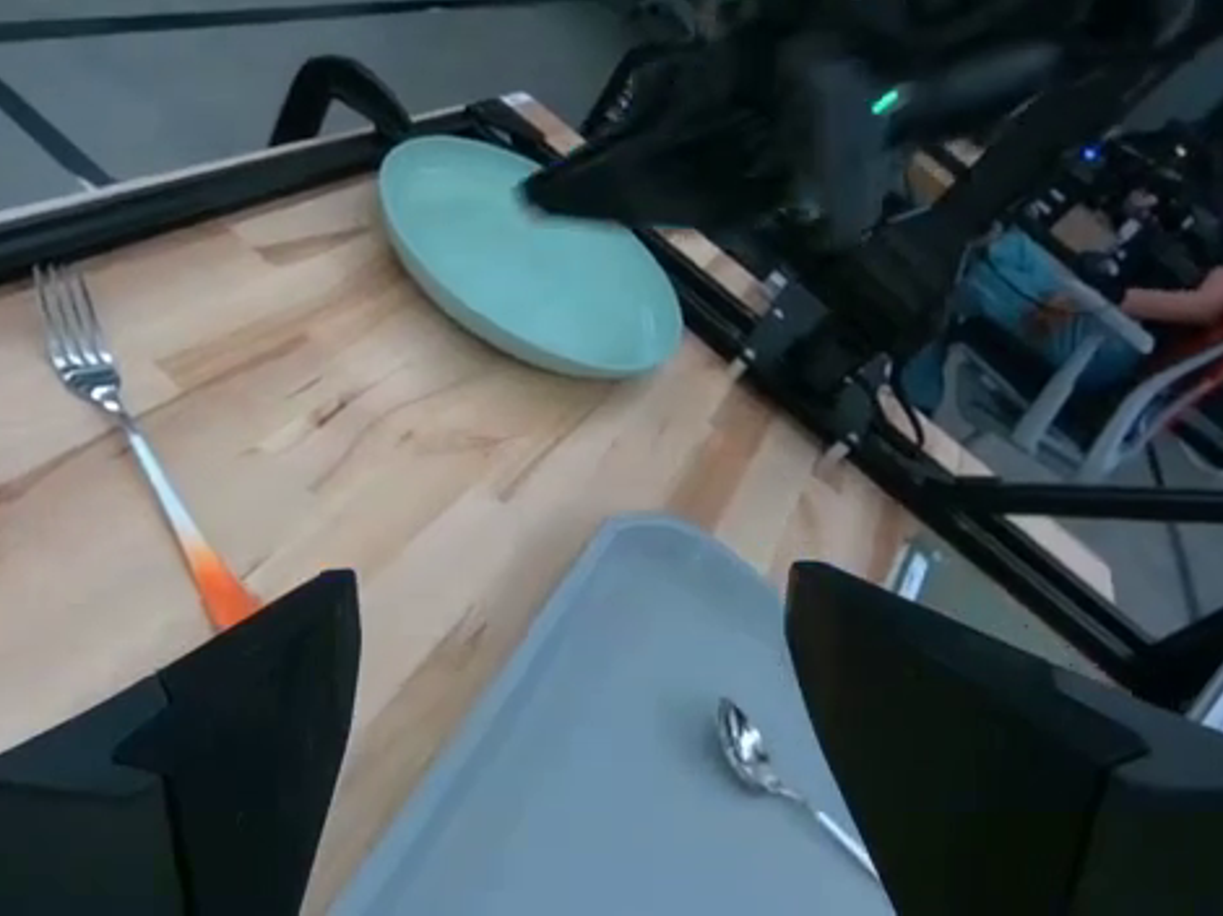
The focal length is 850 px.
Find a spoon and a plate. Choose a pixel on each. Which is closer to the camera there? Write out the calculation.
Spoon: at (737, 735), depth ~ 44.2 cm
Plate: at (552, 287), depth ~ 65.5 cm
Comparison: 44.2 < 65.5
Closer: spoon
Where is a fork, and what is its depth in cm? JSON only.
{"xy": [79, 352], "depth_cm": 40.1}
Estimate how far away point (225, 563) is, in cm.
36.7
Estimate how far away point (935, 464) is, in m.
0.73
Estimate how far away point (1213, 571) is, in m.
3.36
